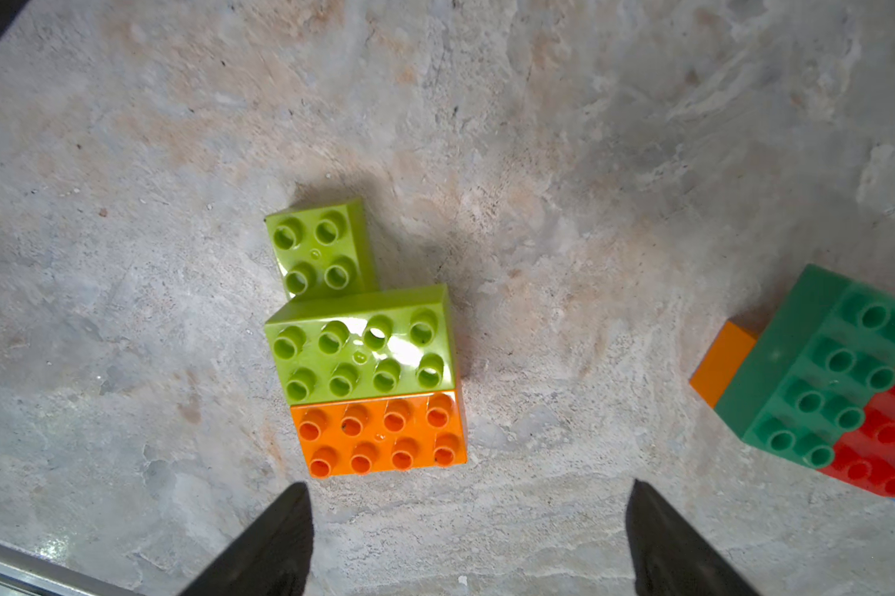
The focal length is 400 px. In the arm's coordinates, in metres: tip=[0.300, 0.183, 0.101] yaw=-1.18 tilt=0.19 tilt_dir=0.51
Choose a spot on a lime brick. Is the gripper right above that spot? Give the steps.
Lime brick: pixel (368, 345)
Going straight down, the gripper lands at: (472, 335)
Gap right in the image ≈ -0.035 m
Gap up in the image ≈ 0.014 m (measured parallel to the ground, though from here the point appears below the landing spot)
Image right, in the arm's axes = (cos(yaw), sin(yaw)) = (cos(-1.18), sin(-1.18)) = (0.381, -0.925)
Image up, in the arm's axes = (-sin(yaw), cos(yaw)) = (0.925, 0.381)
Move = gap right × image right + gap up × image up = -0.035 × (0.381, -0.925) + 0.014 × (0.925, 0.381) = (0.000, 0.038) m
Goal = tip + move = (0.300, 0.183) + (0.000, 0.038) = (0.300, 0.221) m
Length of the move = √(0.000² + 0.038²) = 0.038 m
Lined up (within 0.02 m)? 0.038 ≥ 0.02, so no
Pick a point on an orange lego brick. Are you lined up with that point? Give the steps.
Orange lego brick: pixel (400, 433)
Going straight down, the gripper lands at: (472, 335)
Gap right in the image ≈ -0.026 m
Gap up in the image ≈ -0.018 m
Image right, in the arm's axes = (cos(yaw), sin(yaw)) = (cos(-1.18), sin(-1.18)) = (0.381, -0.925)
Image up, in the arm's axes = (-sin(yaw), cos(yaw)) = (0.925, 0.381)
Move = gap right × image right + gap up × image up = -0.026 × (0.381, -0.925) + (-0.018) × (0.925, 0.381) = (-0.027, 0.017) m
Goal = tip + move = (0.300, 0.183) + (-0.027, 0.017) = (0.273, 0.200) m
Length of the move = √((-0.027)² + 0.017²) = 0.032 m
Lined up (within 0.02 m)? 0.032 ≥ 0.02, so no
